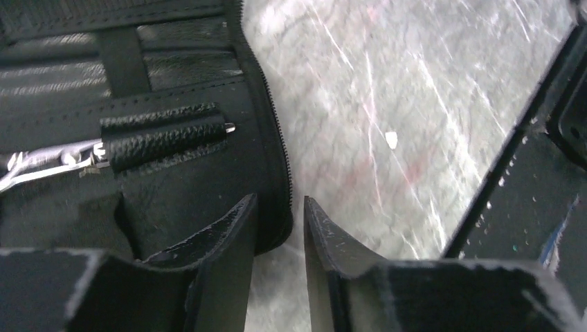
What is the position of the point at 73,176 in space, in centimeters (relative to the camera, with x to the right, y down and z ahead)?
(-9.7, 0.4, 13.0)

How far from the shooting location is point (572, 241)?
0.717 ft

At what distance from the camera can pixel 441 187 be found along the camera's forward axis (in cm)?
19.5

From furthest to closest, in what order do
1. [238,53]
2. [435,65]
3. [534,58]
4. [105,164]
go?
[534,58] > [435,65] > [238,53] > [105,164]

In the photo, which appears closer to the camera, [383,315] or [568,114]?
[383,315]

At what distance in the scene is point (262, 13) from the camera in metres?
0.168

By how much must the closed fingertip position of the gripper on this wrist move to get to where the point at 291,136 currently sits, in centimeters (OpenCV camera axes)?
(0.5, -3.5, 1.9)

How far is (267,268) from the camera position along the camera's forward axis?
161mm

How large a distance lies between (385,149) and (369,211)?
0.040 m

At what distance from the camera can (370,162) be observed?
18.1cm

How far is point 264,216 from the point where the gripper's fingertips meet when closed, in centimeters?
1.4

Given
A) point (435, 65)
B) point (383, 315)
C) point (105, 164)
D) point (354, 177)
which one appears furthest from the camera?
point (435, 65)

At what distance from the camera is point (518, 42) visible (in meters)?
0.222

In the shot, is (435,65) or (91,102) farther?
(435,65)

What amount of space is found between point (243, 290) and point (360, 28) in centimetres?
16.5

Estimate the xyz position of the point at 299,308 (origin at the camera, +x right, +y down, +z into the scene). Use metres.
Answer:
(0.004, 0.077, 0.164)

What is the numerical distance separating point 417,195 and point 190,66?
15.3cm

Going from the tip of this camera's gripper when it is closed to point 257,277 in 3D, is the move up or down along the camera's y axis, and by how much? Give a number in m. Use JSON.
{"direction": "down", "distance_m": 0.041}

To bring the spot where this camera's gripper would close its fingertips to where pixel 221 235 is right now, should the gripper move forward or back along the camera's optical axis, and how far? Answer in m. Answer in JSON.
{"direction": "back", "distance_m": 0.057}

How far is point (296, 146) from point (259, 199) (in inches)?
1.44

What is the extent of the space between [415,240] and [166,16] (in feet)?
0.616

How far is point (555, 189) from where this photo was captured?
22.0cm

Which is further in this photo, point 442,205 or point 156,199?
point 442,205

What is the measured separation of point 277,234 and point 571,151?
9.01 inches

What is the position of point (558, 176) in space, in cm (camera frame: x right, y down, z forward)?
(20.0, 0.6, 22.2)

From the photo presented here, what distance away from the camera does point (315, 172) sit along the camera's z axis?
171 mm

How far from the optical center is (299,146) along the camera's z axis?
0.170 metres
